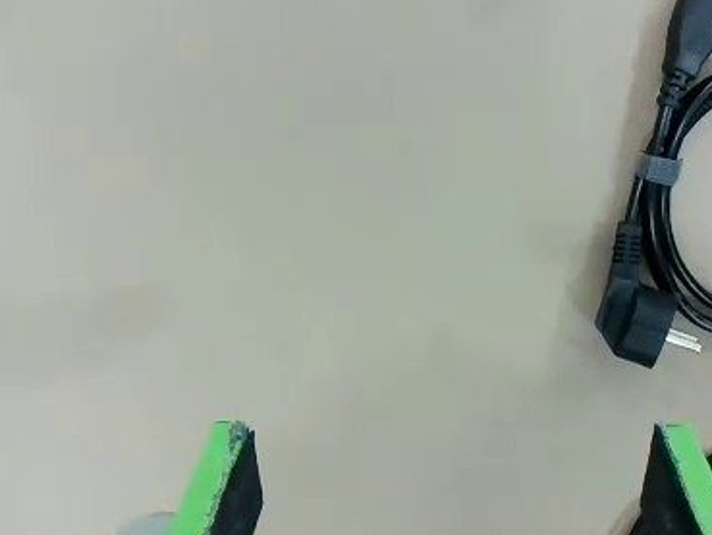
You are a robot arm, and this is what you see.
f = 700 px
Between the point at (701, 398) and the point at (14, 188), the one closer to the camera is the point at (14, 188).
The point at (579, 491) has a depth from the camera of 14 inches.
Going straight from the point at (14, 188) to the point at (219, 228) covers 4 inches.
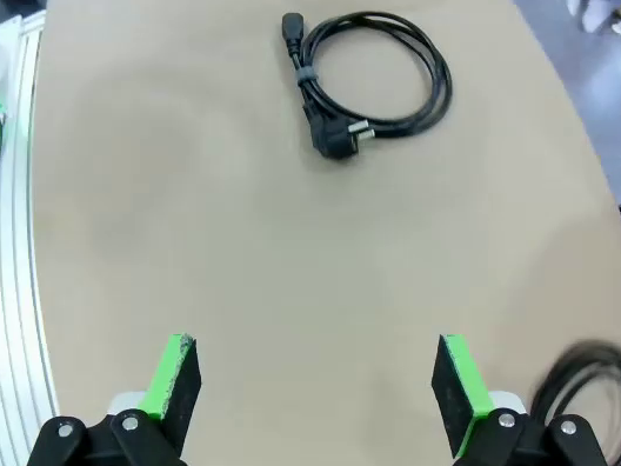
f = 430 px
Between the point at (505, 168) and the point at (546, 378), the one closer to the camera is the point at (546, 378).
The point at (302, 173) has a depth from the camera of 15 inches.
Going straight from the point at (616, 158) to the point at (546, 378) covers 61 inches.
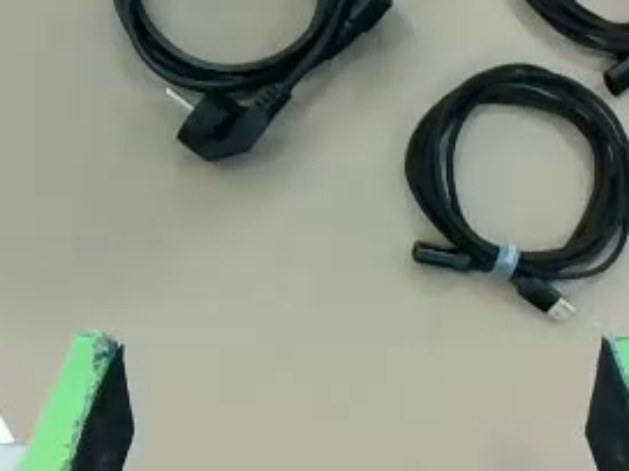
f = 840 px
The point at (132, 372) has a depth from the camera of 17 inches.
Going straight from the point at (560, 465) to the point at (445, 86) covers 9 inches.
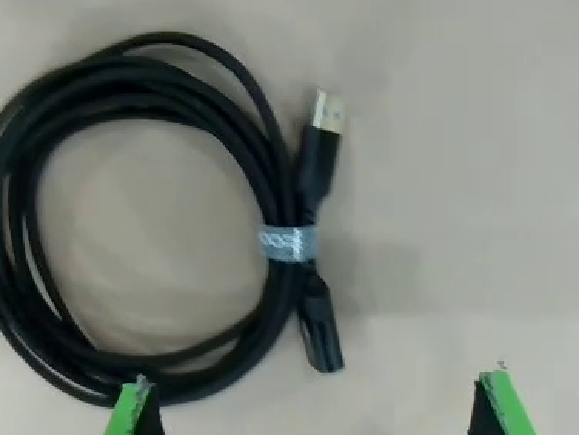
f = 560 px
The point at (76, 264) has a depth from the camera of 9 inches.
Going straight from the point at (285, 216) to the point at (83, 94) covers 3 inches.
